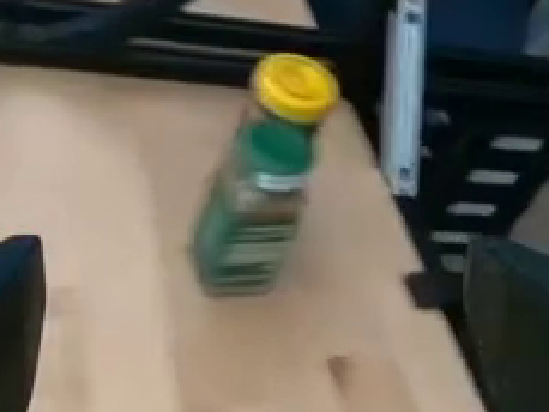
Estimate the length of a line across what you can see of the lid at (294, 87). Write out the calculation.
Real span ≈ 5.1 cm
Edges: (255, 74), (337, 102)
Span in the image = sqrt((337 - 255)^2 + (102 - 74)^2) = 87 px
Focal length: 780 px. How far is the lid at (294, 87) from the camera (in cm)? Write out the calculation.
Distance from the camera = focal length * real span / span in the image = 780 * 5.1 / 87 = 45.7 cm
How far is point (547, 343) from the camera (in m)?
0.09
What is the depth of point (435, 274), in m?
0.52
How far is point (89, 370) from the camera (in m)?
0.41
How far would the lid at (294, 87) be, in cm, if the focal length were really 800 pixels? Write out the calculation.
Distance from the camera = focal length * real span / span in the image = 800 * 5.1 / 87 = 46.9 cm
